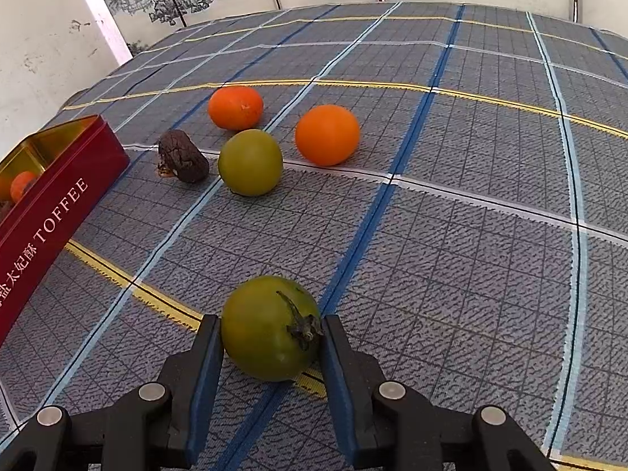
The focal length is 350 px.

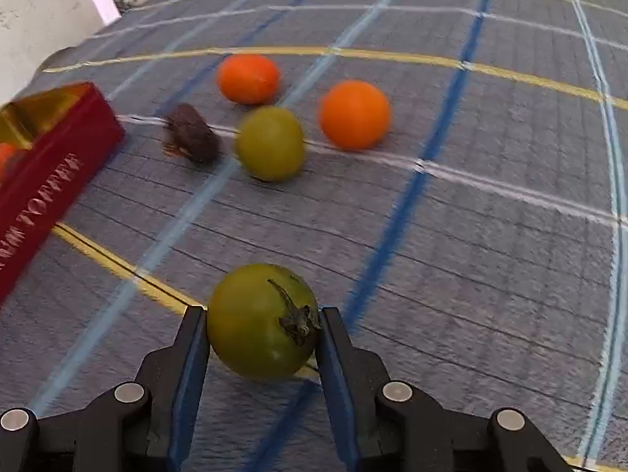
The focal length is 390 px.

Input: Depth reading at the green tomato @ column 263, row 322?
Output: 10.3cm.
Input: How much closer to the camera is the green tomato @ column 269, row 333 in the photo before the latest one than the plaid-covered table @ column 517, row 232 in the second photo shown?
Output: 3.6cm.
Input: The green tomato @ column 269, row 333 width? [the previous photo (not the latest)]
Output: 3.2cm.
